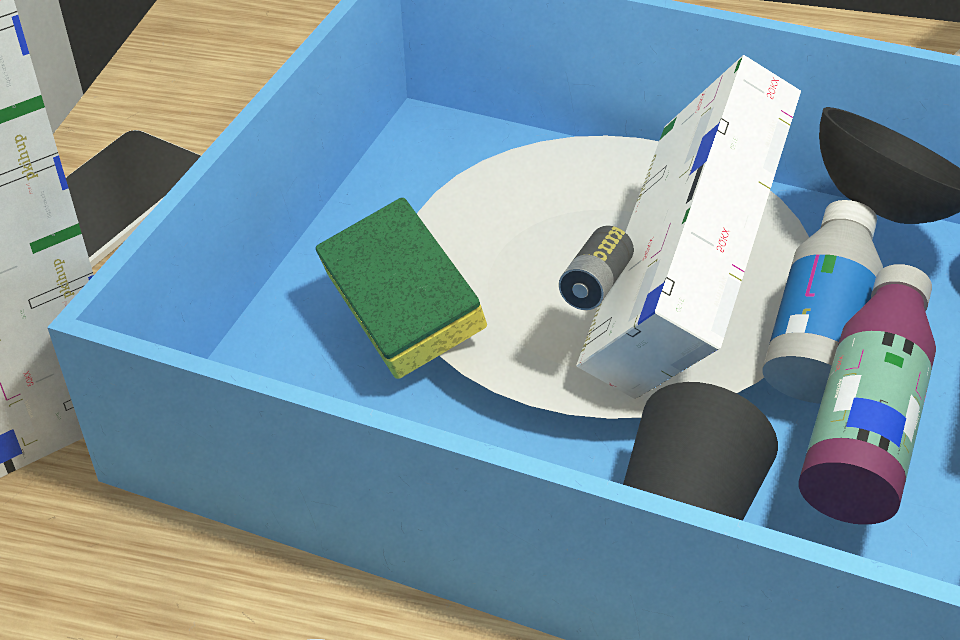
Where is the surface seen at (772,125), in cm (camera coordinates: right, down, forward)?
(16.3, -10.8, 77.8)

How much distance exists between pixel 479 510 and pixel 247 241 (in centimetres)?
27.8

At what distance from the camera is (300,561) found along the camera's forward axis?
735 millimetres

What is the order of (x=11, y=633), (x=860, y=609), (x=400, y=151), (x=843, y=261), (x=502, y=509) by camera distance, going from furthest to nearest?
(x=400, y=151)
(x=843, y=261)
(x=11, y=633)
(x=502, y=509)
(x=860, y=609)

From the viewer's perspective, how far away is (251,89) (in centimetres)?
104.5

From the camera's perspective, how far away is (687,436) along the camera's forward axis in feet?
2.285

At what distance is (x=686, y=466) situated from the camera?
2.247ft

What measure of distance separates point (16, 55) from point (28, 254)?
112 millimetres

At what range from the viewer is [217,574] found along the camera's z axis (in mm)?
730

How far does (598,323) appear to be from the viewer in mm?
781

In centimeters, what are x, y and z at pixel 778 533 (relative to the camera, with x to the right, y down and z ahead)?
(12.7, 9.1, 59.4)

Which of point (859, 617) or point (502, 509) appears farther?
point (502, 509)

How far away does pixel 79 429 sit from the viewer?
79.4 cm

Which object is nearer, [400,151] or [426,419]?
[426,419]

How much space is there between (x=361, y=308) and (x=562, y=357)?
0.407 ft

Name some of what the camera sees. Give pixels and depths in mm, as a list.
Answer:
- sponge (401, 287): 800 mm
- battery (596, 268): 746 mm

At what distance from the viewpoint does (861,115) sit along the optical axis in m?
0.888

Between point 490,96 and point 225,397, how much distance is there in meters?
0.400
